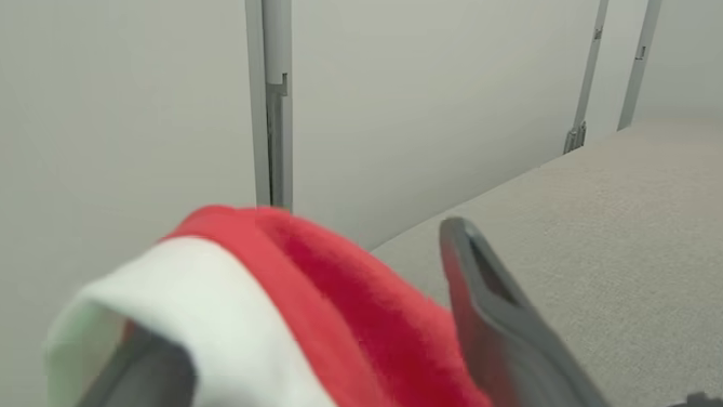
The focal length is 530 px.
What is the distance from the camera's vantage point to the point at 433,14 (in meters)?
0.944

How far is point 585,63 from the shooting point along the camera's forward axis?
145.2 centimetres

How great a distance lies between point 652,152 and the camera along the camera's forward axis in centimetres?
88.1

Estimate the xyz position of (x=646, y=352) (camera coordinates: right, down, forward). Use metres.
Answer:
(0.242, 0.126, 0.448)

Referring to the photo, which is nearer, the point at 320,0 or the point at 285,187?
the point at 320,0

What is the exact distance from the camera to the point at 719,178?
2.528 feet

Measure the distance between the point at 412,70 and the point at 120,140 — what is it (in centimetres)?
53.1

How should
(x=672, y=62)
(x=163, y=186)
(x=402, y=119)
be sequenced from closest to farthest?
(x=163, y=186) → (x=402, y=119) → (x=672, y=62)

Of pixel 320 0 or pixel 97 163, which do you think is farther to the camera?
pixel 320 0

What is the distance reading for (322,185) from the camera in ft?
2.930

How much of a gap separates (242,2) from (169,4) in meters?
0.102

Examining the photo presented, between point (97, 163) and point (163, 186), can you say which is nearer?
point (97, 163)

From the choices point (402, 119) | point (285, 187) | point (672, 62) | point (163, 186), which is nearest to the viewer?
point (163, 186)

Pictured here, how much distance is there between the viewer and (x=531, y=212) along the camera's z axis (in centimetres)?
67.6

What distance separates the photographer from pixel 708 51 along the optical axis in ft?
4.189

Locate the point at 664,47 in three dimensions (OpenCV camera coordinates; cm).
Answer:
(79.4, -41.0, 136.7)

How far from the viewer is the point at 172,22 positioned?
0.617 metres

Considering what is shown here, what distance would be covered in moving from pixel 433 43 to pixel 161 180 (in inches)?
21.96

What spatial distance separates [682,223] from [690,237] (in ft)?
0.109

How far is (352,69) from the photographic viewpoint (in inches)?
33.44

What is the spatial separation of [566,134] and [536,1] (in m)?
0.490

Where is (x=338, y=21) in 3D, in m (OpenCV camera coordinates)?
(-0.033, -0.276, 0.795)

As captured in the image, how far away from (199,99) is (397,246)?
0.315 metres
